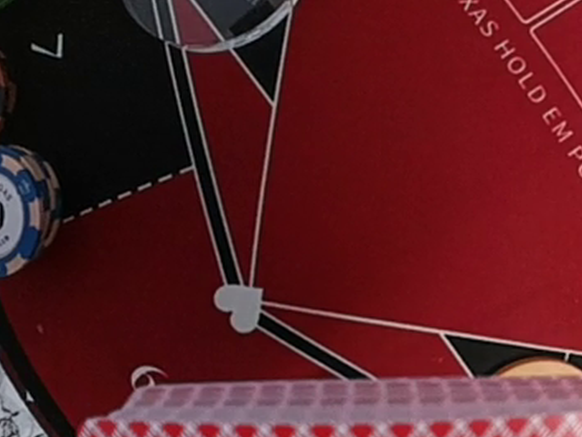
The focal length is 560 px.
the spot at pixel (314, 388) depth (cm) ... 6.2
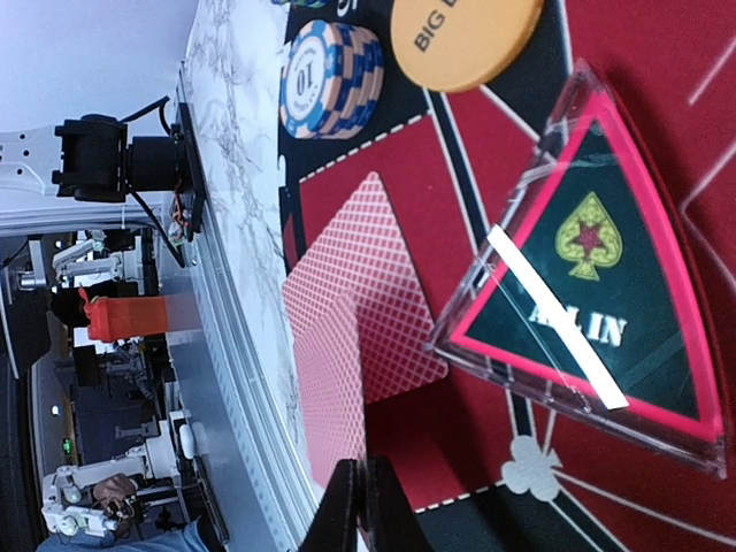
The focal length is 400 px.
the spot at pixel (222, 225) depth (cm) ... 28.1
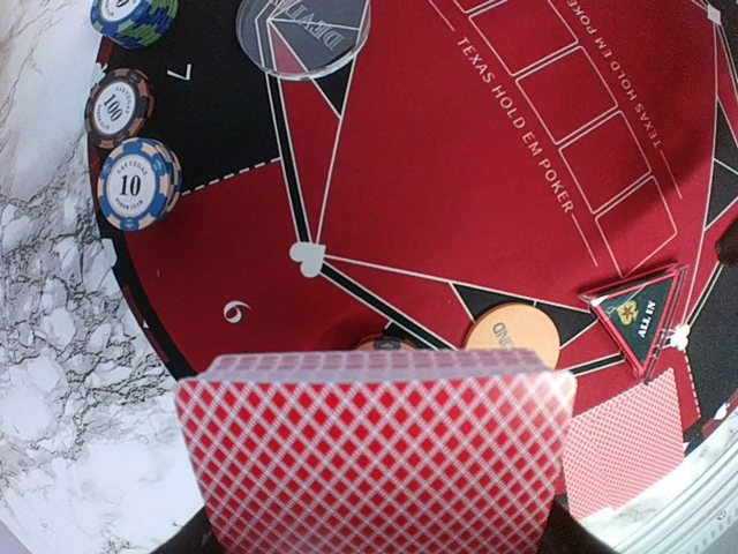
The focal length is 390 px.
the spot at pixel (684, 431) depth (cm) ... 18.8
